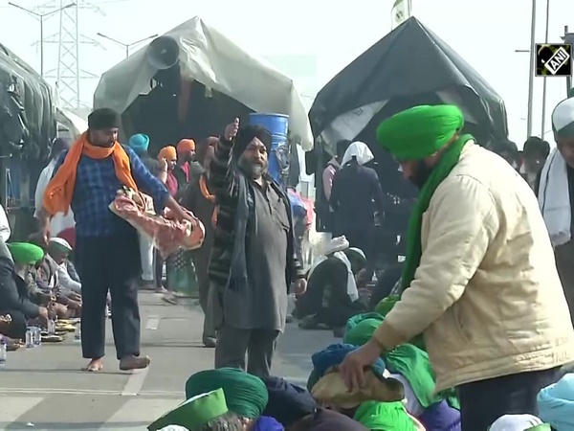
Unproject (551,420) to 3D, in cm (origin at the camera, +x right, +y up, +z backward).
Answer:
(85, -66, -446)

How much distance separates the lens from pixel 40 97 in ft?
55.9

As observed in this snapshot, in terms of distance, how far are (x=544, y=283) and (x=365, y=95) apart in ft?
41.4

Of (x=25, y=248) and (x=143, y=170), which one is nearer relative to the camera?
(x=143, y=170)

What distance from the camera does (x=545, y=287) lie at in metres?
4.86

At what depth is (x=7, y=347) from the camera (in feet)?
36.1

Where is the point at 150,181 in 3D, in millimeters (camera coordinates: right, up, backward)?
(-948, 236, -9695)

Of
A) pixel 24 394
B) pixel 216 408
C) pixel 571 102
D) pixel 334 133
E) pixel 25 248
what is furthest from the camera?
pixel 334 133

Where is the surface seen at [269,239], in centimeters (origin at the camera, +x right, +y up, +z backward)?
(-10, -14, -794)

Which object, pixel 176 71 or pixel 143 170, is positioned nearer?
pixel 143 170

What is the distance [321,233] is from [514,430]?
42.3 feet

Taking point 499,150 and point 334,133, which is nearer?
point 499,150

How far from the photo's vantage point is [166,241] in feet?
31.6

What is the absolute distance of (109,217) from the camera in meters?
9.42

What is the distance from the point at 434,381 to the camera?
568 centimetres

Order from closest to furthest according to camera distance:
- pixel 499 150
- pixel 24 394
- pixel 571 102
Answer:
pixel 571 102 → pixel 24 394 → pixel 499 150

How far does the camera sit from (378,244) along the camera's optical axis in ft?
50.7

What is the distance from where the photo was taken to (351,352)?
4.90 metres

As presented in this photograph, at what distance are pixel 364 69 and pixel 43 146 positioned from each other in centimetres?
412

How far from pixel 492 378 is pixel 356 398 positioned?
18.8 inches

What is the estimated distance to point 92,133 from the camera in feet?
31.1

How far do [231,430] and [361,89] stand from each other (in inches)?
514

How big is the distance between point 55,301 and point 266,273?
5.21 meters
